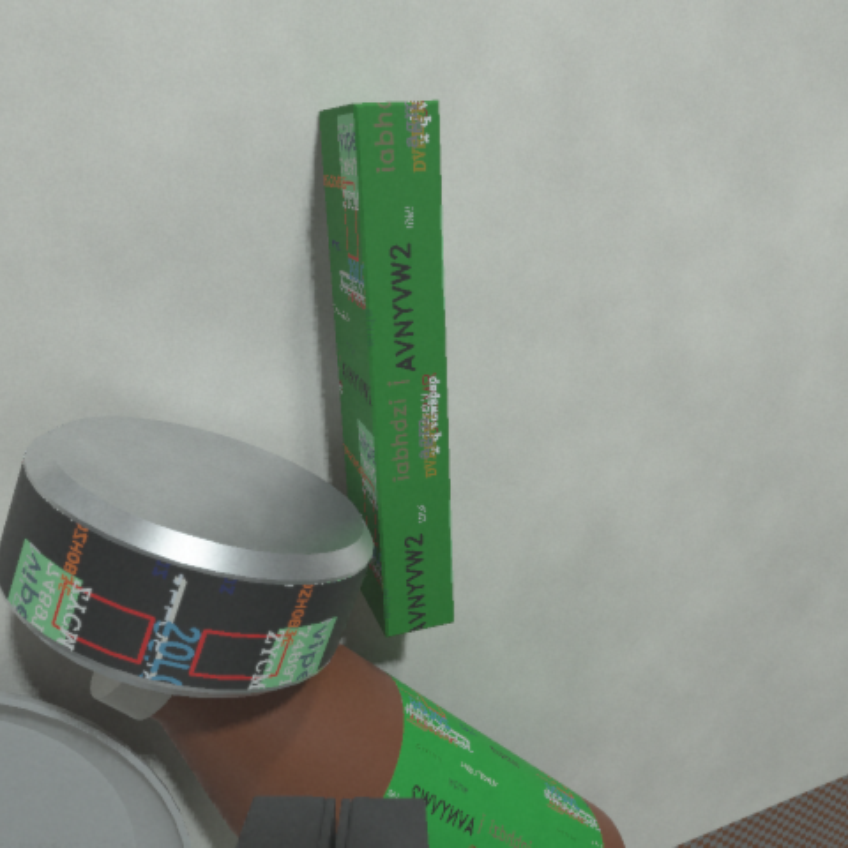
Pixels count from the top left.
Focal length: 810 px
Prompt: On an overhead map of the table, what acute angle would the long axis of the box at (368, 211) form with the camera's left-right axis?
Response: 88 degrees.

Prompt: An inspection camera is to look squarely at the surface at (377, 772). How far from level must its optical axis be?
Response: 59 degrees.

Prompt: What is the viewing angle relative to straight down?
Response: 27 degrees.

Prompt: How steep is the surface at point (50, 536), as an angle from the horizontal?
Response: 51 degrees.

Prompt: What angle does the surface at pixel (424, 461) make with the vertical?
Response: 90 degrees.

